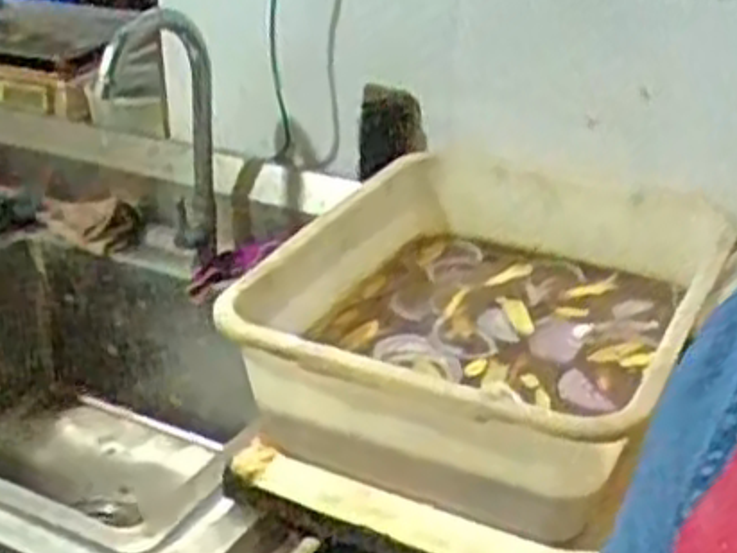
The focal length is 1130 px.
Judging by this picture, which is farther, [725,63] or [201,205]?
[201,205]

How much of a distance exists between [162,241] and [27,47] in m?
0.477

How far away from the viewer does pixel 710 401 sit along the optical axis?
289 millimetres

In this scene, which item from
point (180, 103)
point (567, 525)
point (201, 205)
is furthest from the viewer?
point (180, 103)

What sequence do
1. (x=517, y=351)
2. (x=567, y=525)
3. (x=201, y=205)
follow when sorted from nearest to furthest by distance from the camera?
(x=567, y=525)
(x=517, y=351)
(x=201, y=205)

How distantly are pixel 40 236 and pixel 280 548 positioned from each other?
2.500 feet

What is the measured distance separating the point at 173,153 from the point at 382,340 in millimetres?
582

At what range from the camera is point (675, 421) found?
300mm

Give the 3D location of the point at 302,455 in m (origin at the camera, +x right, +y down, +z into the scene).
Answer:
(-0.058, 0.156, 0.983)

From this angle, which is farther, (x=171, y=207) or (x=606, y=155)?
(x=171, y=207)

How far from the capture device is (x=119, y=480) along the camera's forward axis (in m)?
1.472

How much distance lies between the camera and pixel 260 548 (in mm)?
923

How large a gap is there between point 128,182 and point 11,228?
0.176 metres

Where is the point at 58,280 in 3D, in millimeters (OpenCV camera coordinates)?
(-414, 6, 1486)

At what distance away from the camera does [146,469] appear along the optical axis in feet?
4.887

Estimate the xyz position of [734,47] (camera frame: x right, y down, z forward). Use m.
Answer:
(0.354, -0.222, 1.111)

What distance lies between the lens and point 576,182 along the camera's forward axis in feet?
4.080

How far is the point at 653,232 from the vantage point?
1178 millimetres

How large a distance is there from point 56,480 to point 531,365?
720mm

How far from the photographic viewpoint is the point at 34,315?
4.892ft

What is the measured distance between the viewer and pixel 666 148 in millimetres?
1154

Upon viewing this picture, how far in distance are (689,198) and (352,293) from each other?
35.5cm

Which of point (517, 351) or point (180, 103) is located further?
point (180, 103)
